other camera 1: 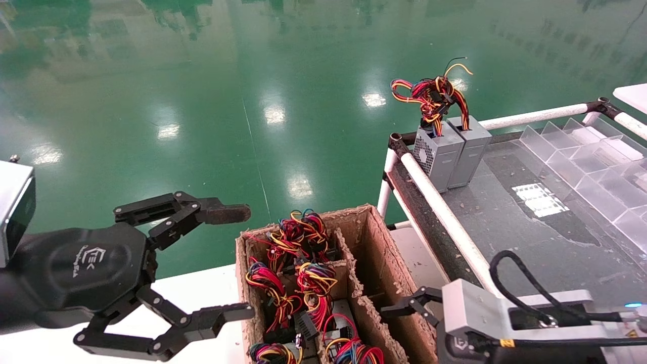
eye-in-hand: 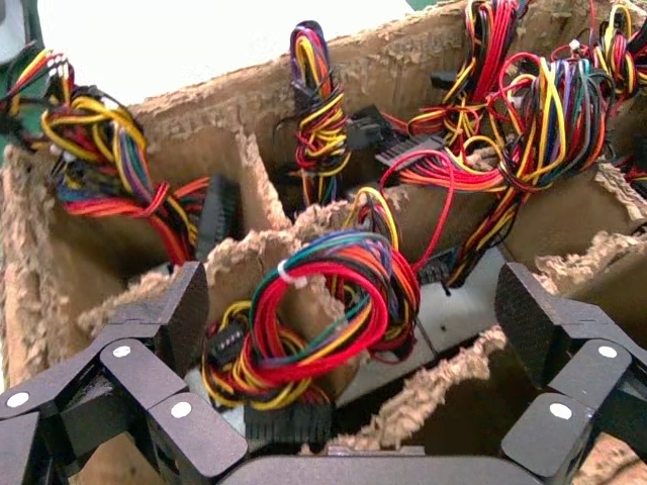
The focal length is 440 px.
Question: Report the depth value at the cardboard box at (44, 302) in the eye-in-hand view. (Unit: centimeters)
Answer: 19.3 centimetres.

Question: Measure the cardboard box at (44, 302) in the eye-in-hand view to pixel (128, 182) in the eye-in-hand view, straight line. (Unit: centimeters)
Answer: 6.7 centimetres.

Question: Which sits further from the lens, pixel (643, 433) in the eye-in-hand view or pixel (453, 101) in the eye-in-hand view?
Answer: Pixel (453, 101) in the eye-in-hand view.

